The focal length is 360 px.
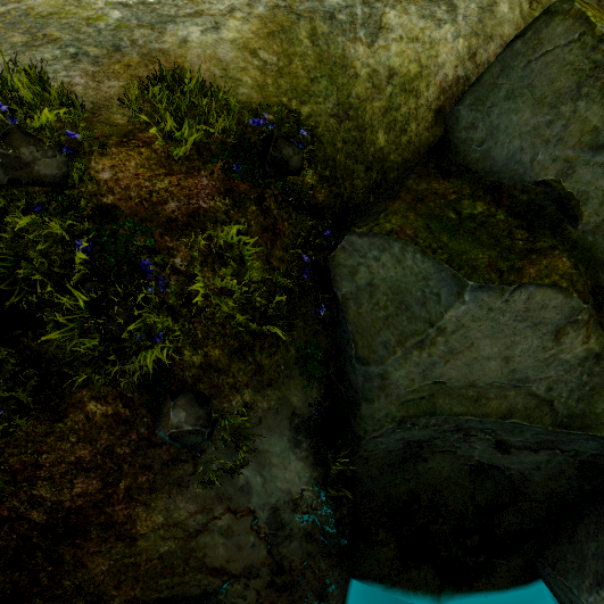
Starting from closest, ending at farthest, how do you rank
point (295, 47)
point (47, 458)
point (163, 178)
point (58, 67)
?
1. point (47, 458)
2. point (163, 178)
3. point (58, 67)
4. point (295, 47)

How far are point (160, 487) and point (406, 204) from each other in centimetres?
479

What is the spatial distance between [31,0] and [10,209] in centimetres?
418

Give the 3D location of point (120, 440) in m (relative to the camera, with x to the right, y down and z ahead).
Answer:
(-1.99, 1.54, 4.12)

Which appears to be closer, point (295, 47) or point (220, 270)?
point (220, 270)

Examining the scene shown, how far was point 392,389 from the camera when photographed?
18.0 feet

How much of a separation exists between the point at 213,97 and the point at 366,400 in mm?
4896

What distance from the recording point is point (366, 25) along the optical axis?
5.77m

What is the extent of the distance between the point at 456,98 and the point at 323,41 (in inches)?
89.7

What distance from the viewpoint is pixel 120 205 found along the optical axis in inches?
161

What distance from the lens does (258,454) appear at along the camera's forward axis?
503cm

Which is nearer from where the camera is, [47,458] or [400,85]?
[47,458]

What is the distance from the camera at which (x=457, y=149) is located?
5.69 metres

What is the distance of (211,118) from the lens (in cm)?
459

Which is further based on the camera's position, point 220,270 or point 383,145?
point 383,145

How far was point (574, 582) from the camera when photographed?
580cm

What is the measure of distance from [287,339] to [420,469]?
4475mm

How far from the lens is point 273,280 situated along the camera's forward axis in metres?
5.00

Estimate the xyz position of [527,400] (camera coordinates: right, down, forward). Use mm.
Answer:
(3281, 1441, 5060)

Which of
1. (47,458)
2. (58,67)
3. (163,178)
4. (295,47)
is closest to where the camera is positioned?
(47,458)

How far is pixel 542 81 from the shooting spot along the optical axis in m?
4.58

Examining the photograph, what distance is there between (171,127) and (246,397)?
11.3 ft

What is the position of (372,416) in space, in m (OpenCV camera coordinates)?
(1.18, 1.90, 5.91)
